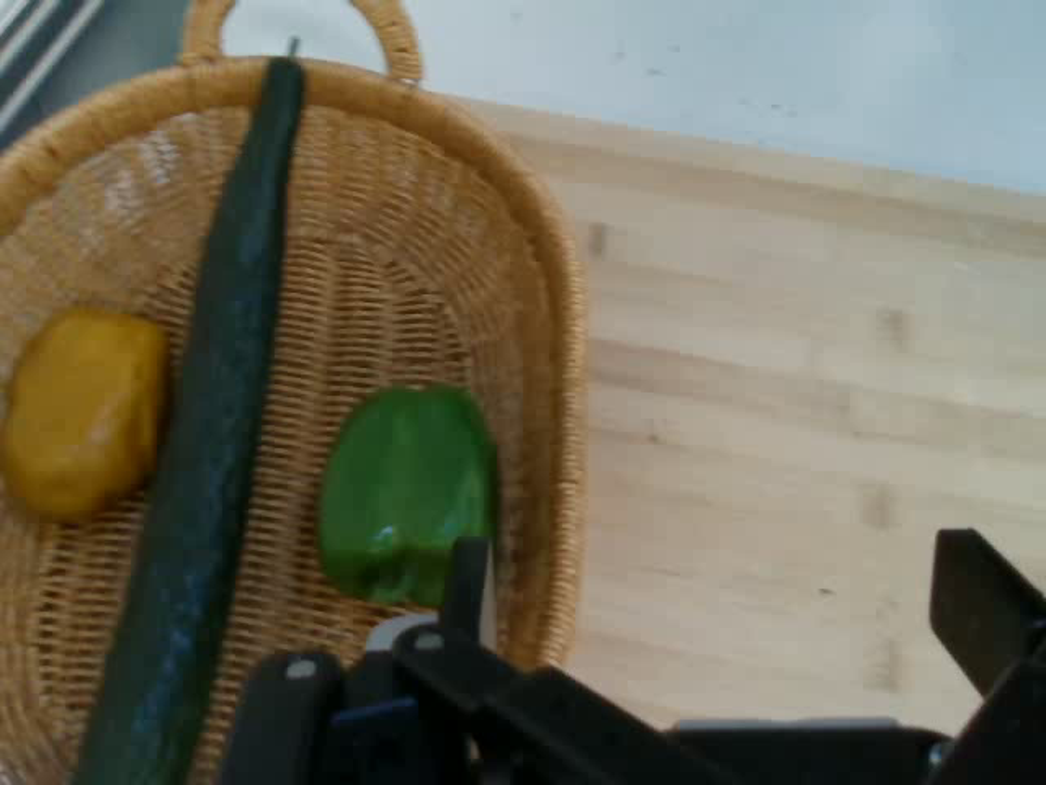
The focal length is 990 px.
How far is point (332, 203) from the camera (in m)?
0.470
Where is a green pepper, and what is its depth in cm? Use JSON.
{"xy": [404, 491], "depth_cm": 35.9}
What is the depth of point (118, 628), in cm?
35.5
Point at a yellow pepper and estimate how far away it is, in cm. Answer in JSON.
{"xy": [84, 412], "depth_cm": 37.5}
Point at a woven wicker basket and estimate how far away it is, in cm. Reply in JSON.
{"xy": [540, 326], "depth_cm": 43.7}
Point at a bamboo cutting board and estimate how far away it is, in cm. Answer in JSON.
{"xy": [785, 426], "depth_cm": 47.9}
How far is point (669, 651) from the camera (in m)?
0.425
